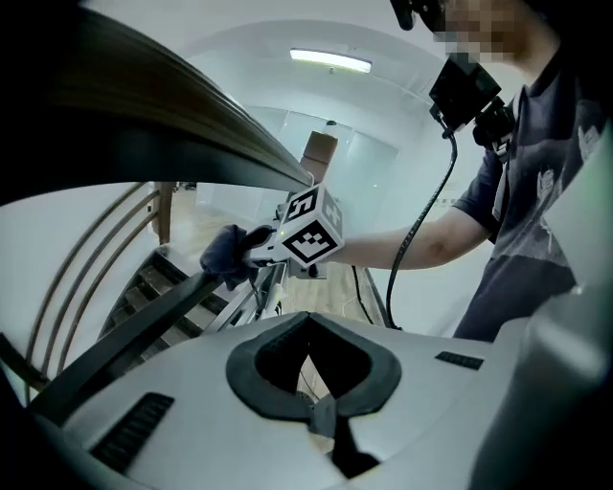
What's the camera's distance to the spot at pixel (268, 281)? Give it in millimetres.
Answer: 670
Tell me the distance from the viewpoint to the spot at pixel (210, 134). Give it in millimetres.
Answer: 84
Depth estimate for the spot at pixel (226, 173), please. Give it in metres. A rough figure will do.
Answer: 0.13
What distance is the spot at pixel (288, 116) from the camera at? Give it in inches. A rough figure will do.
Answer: 84
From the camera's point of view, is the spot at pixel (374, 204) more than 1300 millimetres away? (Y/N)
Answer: Y.
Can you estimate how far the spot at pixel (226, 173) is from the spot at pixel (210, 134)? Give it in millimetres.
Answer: 51
